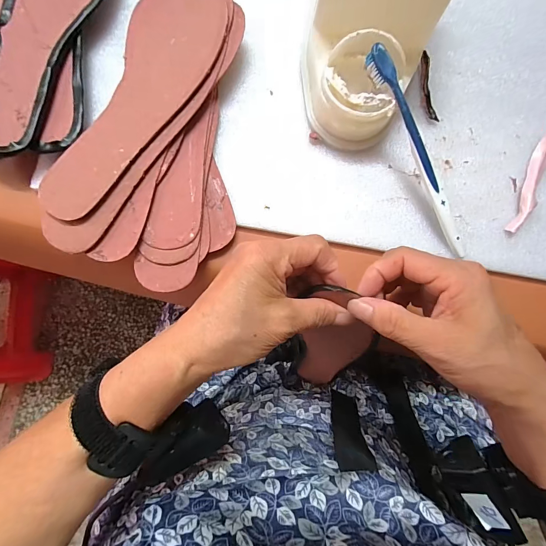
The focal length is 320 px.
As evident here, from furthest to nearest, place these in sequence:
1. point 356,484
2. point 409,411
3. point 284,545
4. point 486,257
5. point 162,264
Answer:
1. point 409,411
2. point 486,257
3. point 162,264
4. point 356,484
5. point 284,545

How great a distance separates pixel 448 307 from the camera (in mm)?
189

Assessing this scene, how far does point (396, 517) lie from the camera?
21.0cm

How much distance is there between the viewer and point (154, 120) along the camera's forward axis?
266mm

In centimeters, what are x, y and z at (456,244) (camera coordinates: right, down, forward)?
(16.1, -2.5, 28.3)

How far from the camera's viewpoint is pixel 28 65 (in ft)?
0.882

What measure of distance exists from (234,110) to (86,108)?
0.419 ft

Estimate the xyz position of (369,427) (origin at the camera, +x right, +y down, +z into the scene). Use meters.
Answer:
(0.102, 0.163, 0.340)

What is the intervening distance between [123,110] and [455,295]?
0.936 feet

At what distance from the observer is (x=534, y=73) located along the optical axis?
32.3 centimetres

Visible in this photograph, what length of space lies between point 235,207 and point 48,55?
20.3 centimetres

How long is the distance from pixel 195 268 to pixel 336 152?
166 mm

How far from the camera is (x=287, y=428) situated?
302 mm

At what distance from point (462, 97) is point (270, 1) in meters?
0.209

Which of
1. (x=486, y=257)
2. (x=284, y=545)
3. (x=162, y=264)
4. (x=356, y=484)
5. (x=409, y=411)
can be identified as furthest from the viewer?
(x=409, y=411)

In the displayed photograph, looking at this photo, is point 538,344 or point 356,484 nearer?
point 356,484

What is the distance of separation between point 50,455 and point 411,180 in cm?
33.6

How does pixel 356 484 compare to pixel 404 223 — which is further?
pixel 404 223

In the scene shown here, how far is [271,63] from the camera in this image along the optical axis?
308 mm

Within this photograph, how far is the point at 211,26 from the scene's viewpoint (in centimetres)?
27.6

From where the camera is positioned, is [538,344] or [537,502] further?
[538,344]

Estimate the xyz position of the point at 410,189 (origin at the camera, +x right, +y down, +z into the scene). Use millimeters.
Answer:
(126, -77, 296)

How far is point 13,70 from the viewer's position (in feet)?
0.875
